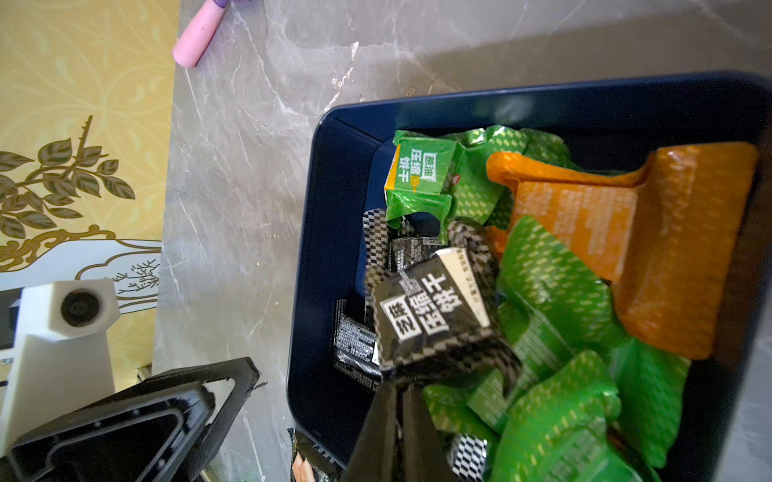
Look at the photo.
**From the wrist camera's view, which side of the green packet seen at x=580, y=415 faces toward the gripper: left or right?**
left

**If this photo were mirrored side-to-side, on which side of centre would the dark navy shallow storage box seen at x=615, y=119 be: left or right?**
left

